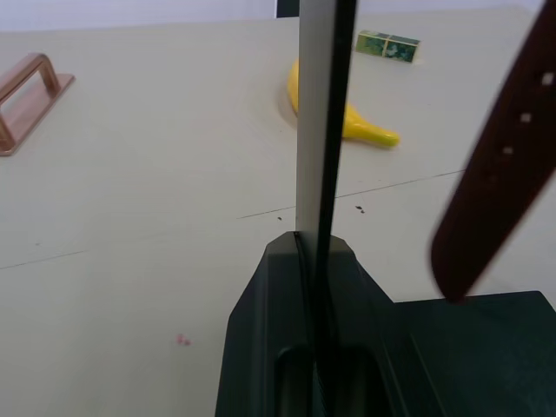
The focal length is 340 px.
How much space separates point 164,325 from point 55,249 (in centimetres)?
9.0

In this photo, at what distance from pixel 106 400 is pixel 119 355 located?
20 mm

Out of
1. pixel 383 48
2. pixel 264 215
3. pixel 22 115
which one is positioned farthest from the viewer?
pixel 383 48

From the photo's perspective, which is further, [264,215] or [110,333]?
[264,215]

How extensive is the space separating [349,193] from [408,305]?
0.100 m

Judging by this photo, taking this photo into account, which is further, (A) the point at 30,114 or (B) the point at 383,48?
(B) the point at 383,48

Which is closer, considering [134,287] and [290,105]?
[134,287]

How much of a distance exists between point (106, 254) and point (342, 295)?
0.178 metres

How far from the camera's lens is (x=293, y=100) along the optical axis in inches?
12.92

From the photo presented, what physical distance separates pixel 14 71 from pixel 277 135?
9.32 inches

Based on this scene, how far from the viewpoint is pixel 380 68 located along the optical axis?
0.429 meters

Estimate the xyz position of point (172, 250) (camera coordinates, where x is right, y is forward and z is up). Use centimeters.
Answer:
(-6.4, 20.6, -2.5)

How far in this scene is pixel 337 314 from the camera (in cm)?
6.4

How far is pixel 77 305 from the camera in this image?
17.8cm

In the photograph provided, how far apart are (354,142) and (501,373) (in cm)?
20.2

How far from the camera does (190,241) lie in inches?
8.34

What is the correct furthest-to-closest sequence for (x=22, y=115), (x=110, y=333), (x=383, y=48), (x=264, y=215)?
(x=383, y=48)
(x=22, y=115)
(x=264, y=215)
(x=110, y=333)

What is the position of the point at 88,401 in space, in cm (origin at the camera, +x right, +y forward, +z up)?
(-8.1, 14.5, -8.2)

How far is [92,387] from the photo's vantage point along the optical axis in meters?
0.149

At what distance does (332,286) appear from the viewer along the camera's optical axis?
68mm

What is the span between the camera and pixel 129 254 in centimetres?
20.3

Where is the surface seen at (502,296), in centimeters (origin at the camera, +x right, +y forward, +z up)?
(11.3, 17.1, -4.5)

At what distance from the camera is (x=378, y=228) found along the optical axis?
0.225 m
